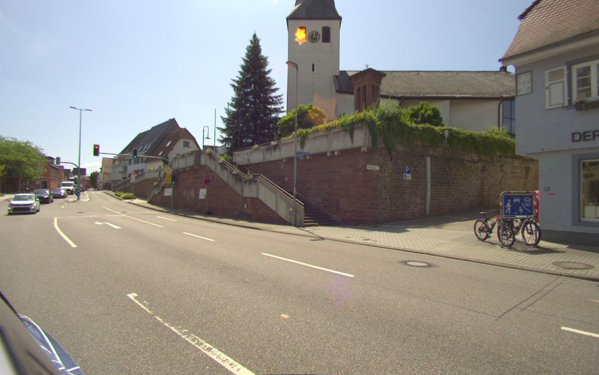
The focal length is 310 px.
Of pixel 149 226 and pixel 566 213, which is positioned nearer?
pixel 566 213

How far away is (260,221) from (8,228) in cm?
1237

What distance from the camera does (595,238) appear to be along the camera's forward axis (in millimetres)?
8758

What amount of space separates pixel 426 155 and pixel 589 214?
9800mm

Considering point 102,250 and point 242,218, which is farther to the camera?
point 242,218

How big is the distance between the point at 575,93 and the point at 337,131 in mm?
10063

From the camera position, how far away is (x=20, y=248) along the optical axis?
8.92m

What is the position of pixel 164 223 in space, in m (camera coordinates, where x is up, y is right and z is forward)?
(-2.14, -7.72, 18.44)

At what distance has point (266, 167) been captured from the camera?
2394 cm

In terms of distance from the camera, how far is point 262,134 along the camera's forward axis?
3314 centimetres

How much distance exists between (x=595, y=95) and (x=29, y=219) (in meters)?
28.3

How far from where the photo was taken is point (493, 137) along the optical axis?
22.1 meters

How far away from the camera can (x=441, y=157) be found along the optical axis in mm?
19045

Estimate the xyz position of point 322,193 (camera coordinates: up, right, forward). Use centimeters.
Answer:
(-41, 167, 1874)

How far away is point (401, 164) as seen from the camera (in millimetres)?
17517

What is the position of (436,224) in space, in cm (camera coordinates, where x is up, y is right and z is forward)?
(-182, 699, 1534)

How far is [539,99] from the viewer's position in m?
9.77

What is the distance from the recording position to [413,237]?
11.5 meters

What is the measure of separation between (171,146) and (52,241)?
5630cm

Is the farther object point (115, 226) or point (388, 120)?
point (388, 120)

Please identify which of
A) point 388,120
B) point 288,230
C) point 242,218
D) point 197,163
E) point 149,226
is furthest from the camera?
point 197,163

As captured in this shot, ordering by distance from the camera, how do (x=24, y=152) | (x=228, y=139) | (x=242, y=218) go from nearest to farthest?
1. (x=242, y=218)
2. (x=228, y=139)
3. (x=24, y=152)

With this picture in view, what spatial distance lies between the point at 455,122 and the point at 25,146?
71547mm
